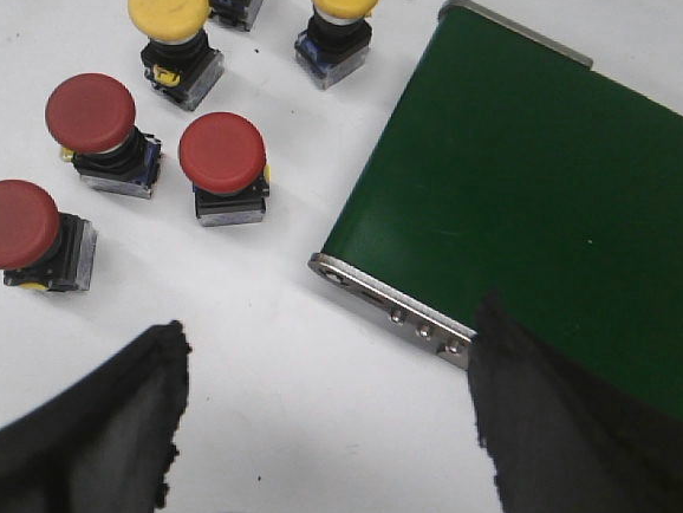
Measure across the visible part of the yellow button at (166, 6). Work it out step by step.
Physical size ≈ 3.8 cm
Edge pixels: (128, 6), (208, 6)
Apparent size = 208 - 128 = 80 px
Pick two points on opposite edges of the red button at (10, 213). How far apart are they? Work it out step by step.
Physical size ≈ 3.8 cm
Edge pixels: (10, 180), (10, 268)
Apparent size = 268 - 180 = 88 px
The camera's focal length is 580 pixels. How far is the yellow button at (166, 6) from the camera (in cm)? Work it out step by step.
Depth = focal length × physical size / apparent size = 580 × 3.8 / 80 = 27.6 cm
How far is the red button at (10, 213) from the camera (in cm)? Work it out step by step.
Depth = focal length × physical size / apparent size = 580 × 3.8 / 88 = 25.0 cm
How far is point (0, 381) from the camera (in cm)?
29.3
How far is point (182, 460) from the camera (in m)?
0.291
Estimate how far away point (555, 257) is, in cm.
26.9
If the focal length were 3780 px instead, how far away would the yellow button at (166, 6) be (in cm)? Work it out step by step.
Depth = focal length × physical size / apparent size = 3780 × 3.8 / 80 = 179.6 cm
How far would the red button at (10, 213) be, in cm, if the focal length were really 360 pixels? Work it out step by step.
Depth = focal length × physical size / apparent size = 360 × 3.8 / 88 = 15.5 cm
